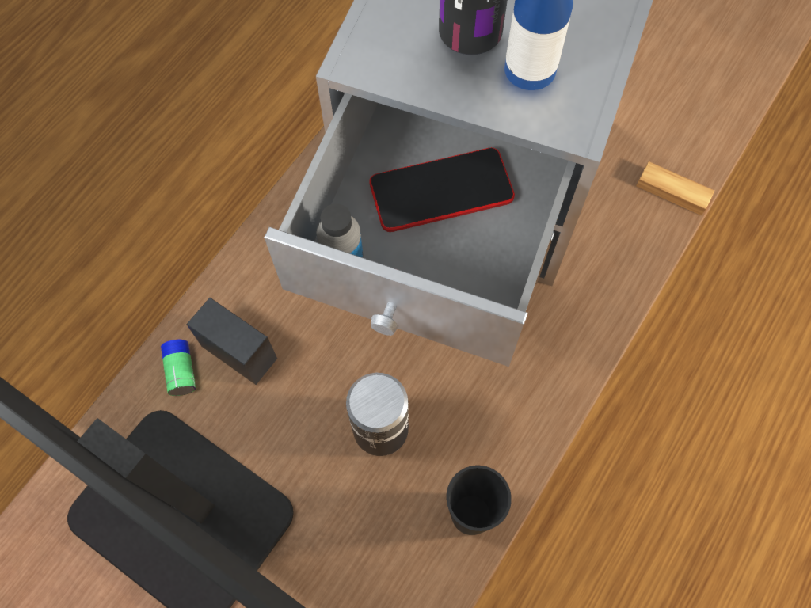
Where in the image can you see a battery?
(177, 367)

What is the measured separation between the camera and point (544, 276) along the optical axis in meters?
1.053

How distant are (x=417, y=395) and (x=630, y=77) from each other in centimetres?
56.3

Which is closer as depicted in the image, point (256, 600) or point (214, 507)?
point (256, 600)

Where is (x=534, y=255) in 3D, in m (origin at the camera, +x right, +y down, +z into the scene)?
(0.141, -0.053, 0.907)

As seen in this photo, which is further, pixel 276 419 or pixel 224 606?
pixel 276 419

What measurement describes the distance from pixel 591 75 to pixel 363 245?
0.296m

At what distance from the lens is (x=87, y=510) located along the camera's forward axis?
947 mm

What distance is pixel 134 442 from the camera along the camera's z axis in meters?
0.977

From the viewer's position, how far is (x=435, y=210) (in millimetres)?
920

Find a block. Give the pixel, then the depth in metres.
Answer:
[675,188], 1.095 metres

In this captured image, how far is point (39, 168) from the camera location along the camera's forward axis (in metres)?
2.041

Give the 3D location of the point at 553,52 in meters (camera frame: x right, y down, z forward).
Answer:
(0.140, -0.237, 0.780)

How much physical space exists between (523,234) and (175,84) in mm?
1500

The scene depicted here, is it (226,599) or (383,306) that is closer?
(383,306)

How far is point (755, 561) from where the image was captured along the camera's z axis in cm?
167.2

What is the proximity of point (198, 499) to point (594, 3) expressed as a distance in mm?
670

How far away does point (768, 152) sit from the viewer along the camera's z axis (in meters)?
2.045

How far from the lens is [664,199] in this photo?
3.639 ft
